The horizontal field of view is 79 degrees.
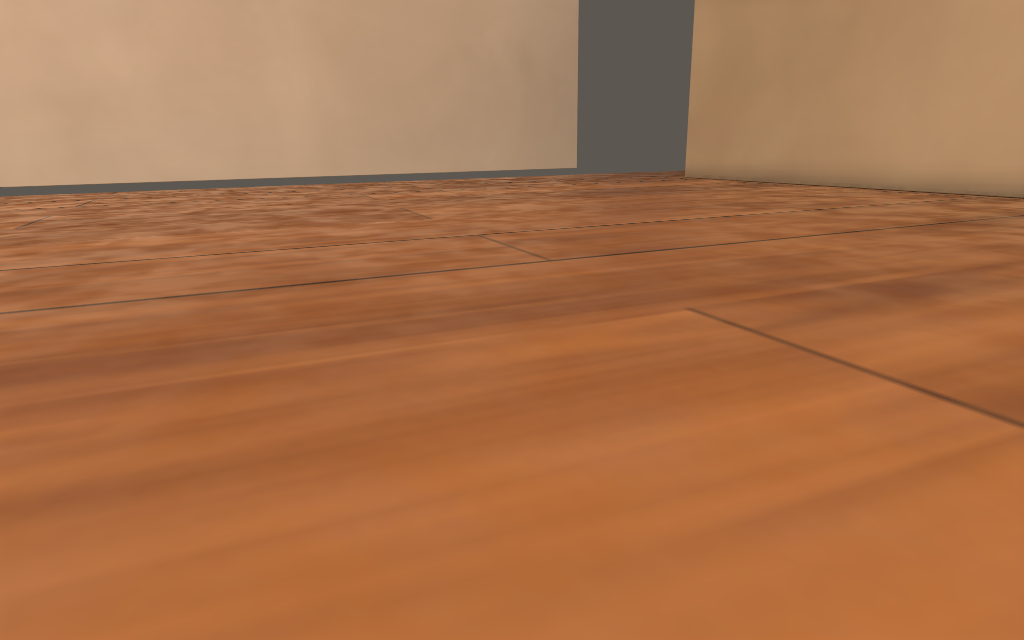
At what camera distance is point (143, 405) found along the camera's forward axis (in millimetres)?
175

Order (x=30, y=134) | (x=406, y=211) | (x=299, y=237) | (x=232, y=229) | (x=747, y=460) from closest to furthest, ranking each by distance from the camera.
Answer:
1. (x=747, y=460)
2. (x=299, y=237)
3. (x=232, y=229)
4. (x=406, y=211)
5. (x=30, y=134)

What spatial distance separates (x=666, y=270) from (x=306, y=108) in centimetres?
138.8

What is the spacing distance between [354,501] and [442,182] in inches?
45.23

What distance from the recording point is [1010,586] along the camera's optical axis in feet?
0.33

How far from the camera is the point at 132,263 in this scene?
398mm

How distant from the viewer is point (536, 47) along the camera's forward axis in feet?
5.57

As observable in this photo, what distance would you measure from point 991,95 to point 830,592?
0.87m

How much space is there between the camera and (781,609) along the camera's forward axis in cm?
9.5

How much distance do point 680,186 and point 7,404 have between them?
95.6cm

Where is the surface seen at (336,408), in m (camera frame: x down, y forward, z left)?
(0.024, 0.171, 0.048)

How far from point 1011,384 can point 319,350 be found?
216 mm

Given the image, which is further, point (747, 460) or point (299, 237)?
point (299, 237)

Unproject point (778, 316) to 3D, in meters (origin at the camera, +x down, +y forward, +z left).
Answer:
(-0.001, 0.253, -0.108)

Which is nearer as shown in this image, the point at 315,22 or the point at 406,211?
the point at 406,211

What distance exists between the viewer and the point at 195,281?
13.38 inches

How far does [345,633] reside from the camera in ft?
0.30

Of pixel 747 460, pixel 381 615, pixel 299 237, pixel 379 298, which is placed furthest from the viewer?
pixel 299 237

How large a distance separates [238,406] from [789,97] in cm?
103.9

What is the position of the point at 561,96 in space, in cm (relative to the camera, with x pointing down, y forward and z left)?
(-63.1, 176.2, -14.0)

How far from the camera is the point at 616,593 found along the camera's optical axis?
0.10 metres

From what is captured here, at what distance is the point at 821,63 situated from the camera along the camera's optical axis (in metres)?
0.93

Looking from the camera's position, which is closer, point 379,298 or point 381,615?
point 381,615
